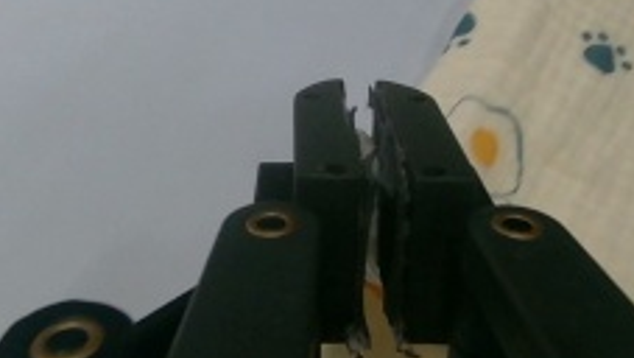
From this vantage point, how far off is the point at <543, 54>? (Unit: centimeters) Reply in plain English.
The estimated depth of the point at <543, 54> from the camera is 18.7 centimeters.
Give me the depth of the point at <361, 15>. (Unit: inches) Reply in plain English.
Looking through the camera, the point at <361, 15> is about 7.8 inches away.
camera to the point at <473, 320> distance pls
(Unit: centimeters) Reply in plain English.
The camera sees the point at <473, 320> at a depth of 8.0 centimeters.
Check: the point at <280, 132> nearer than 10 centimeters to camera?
No.
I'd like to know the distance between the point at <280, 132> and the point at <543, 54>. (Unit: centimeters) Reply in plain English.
Between the point at <280, 132> and the point at <543, 54>, the distance is 8.6 centimeters.
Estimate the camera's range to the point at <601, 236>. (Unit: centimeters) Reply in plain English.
The camera sees the point at <601, 236> at a depth of 16.0 centimeters.
